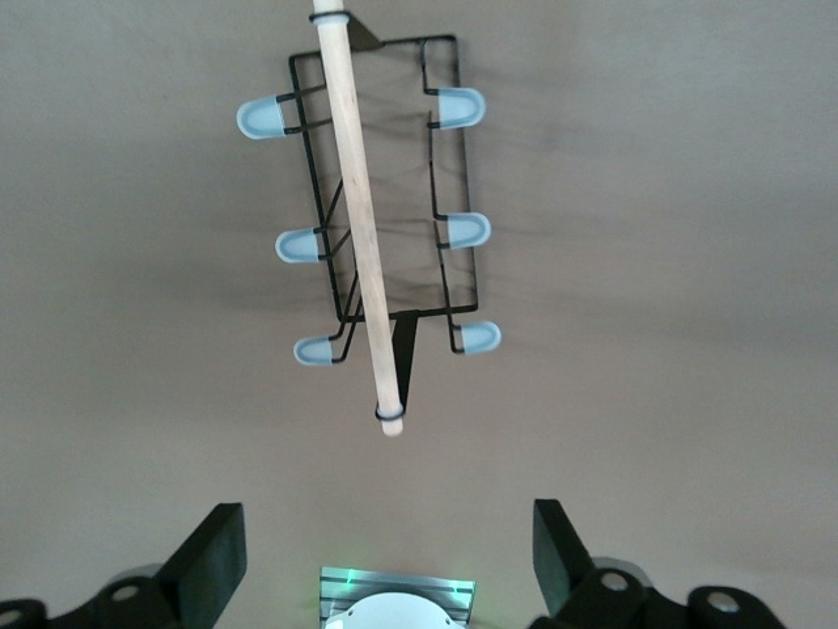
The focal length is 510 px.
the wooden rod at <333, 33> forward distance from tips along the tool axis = 78 mm
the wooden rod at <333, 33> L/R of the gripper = left
